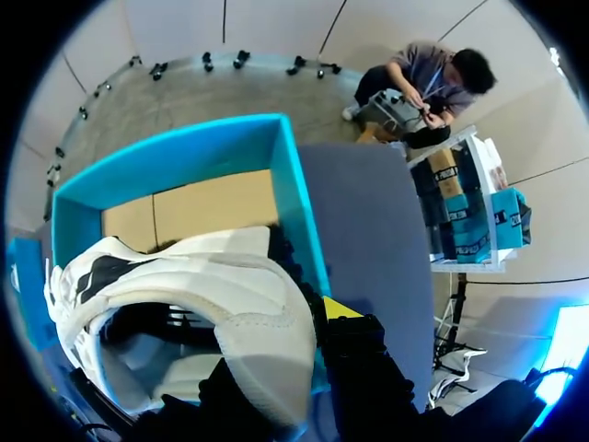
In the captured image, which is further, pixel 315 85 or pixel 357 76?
pixel 357 76

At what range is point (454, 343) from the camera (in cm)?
118.8

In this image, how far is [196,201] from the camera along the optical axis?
27.1 centimetres

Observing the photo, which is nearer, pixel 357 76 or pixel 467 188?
pixel 467 188

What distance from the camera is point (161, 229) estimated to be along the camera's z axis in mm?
249

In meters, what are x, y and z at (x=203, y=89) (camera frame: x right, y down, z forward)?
(-0.804, -1.061, 1.064)

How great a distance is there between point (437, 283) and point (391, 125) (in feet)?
4.615

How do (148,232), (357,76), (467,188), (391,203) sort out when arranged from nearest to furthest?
(148,232), (391,203), (467,188), (357,76)

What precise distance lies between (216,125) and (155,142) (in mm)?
73

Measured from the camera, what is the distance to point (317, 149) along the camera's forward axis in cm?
34.4

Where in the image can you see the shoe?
(185,286)

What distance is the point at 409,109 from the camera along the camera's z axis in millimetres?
1625

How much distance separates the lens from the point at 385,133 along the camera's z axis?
1.299 meters

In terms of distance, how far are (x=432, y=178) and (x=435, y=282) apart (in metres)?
0.923

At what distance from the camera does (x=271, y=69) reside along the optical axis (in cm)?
123.7

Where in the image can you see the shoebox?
[290, 184]

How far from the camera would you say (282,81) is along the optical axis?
1246 mm

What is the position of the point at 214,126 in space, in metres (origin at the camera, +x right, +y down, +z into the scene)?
(-0.095, -0.102, 0.163)

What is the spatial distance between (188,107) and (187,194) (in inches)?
51.34
